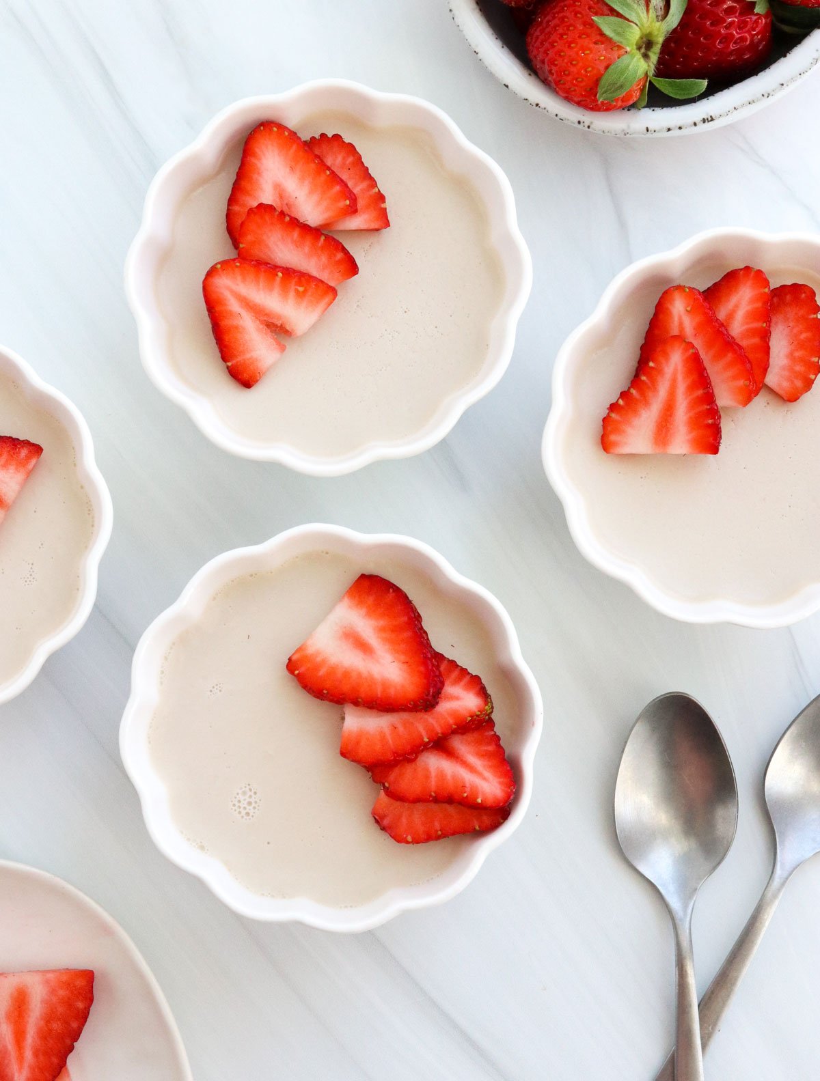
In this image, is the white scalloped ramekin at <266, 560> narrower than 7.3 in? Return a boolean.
true

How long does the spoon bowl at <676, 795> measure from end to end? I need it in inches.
2.4

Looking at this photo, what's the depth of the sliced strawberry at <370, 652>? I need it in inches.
15.4

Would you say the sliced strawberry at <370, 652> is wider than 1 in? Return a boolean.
true

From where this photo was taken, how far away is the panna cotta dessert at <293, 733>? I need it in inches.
15.8

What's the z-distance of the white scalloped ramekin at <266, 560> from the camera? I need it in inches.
15.8

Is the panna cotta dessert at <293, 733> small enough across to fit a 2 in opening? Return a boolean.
false

